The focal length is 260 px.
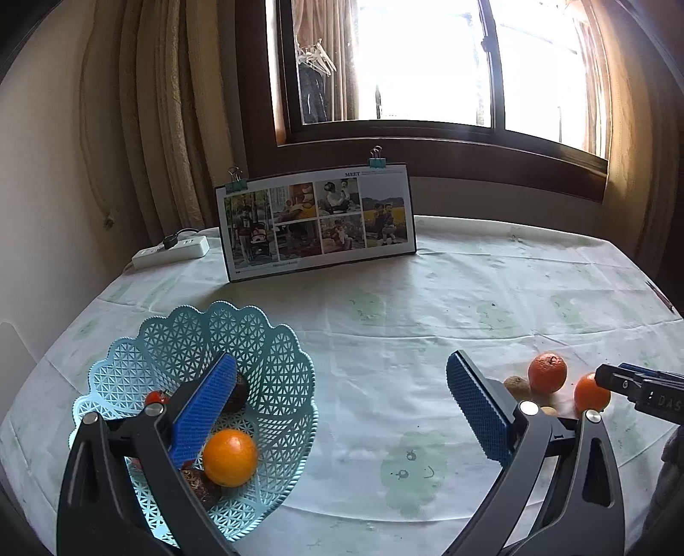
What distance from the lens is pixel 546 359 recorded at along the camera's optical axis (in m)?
0.168

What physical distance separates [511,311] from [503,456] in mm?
266

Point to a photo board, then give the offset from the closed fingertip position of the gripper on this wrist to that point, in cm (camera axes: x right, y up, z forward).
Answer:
(316, 223), offset (-3.3, 11.8, 24.3)

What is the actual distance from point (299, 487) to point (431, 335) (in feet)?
0.620

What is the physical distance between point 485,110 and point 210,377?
1.028 meters

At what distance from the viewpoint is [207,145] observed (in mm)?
628

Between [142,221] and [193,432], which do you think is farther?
[142,221]

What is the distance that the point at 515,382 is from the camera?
16.7 centimetres

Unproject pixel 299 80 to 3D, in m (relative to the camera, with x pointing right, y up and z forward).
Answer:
(-0.139, 0.699, 0.713)

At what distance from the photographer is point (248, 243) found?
36.4 cm

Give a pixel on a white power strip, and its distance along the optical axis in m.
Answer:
(170, 252), 0.447 m

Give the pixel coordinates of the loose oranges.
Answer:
[546,372]

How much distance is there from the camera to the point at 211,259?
44.6cm

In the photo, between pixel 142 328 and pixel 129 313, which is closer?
pixel 142 328

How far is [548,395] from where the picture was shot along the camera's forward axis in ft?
0.538

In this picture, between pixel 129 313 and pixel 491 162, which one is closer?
pixel 129 313

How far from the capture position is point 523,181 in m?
0.631

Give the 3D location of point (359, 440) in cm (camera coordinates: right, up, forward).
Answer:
(1.4, -11.6, 16.7)

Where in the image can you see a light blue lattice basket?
(273, 372)

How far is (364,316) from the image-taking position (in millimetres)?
287

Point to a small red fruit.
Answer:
(154, 397)

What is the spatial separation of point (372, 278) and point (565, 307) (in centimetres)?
28.0
